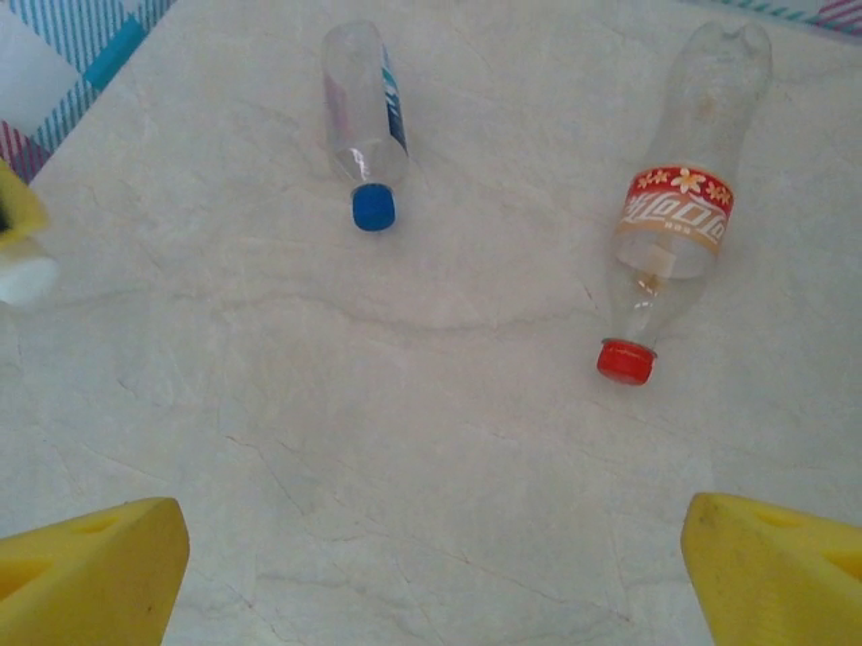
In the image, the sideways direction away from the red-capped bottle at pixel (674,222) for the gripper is left.
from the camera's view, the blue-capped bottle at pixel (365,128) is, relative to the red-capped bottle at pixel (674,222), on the left.
